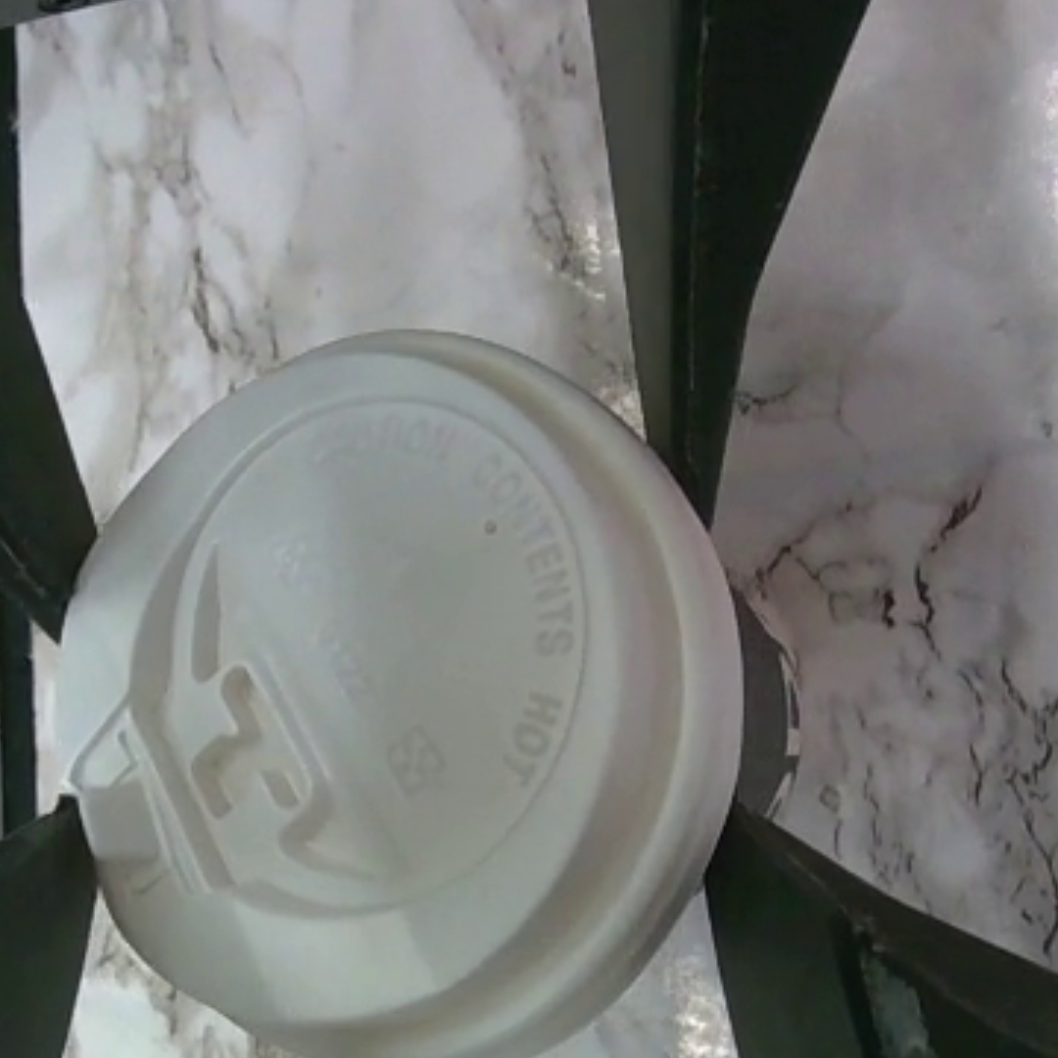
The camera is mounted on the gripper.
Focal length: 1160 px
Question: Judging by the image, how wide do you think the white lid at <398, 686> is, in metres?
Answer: About 0.085 metres.

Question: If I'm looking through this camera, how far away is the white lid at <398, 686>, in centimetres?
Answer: About 12.8 centimetres.

